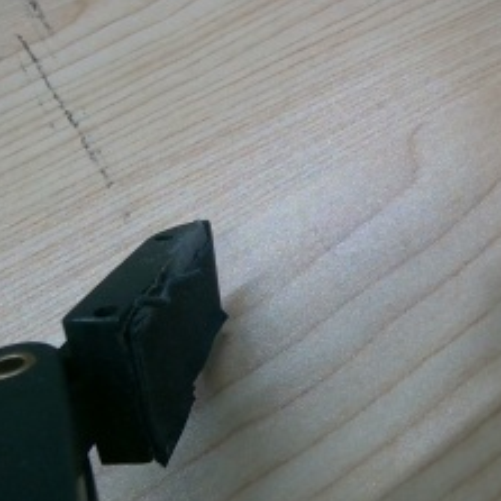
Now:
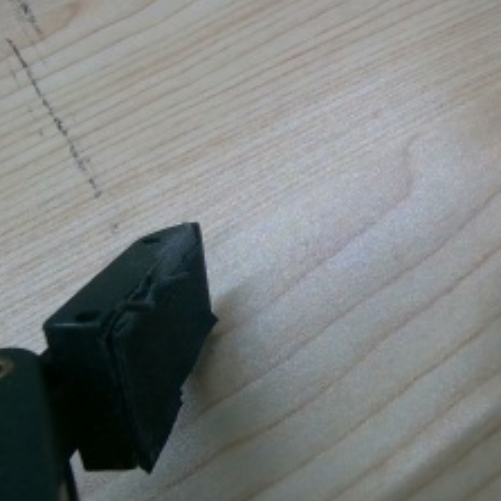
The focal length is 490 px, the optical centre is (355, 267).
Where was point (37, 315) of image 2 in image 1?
[52, 302]
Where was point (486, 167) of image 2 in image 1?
[489, 155]
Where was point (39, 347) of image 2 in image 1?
[56, 338]
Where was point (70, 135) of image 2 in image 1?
[81, 127]
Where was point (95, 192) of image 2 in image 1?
[106, 182]
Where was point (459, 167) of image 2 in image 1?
[463, 155]
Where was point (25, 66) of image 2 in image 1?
[35, 60]
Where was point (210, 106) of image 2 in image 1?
[218, 98]
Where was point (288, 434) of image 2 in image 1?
[301, 414]
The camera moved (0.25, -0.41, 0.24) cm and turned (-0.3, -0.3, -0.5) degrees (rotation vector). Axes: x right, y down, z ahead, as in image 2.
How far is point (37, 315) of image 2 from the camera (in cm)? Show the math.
Match in image 1: (52, 302)
Lens distortion: small
With the camera's turn undone = (52, 302) rotated by (0.3, 0.3, 0.5) degrees = (55, 297)
Parallax in x = 55 - 37 = 18 px
Pixels from centre = 55 - 355 = -300 px
Depth = (focal length · move right - pixels from centre · move ahead) / parallax = (490 · 0.25 - (-300) · 0.24) / 18 = (122.5 - (-72)) / 18 = 194.5 / 18 = 10.8 cm
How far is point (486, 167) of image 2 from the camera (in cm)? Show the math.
Match in image 1: (489, 155)
Lens distortion: small
With the camera's turn undone = (489, 155) rotated by (0.3, 0.3, 0.5) degrees = (493, 153)
Parallax in y = 153 - 167 = -14 px
Pixels from centre = 153 - 267 = -114 px
Depth = (focal length · move down - pixels from centre · move ahead) / parallax = (490 · (-0.41) - (-114) · 0.24) / (-14) = (-200.9 - (-27.36)) / (-14) = -173.54 / (-14) = 12.4 cm
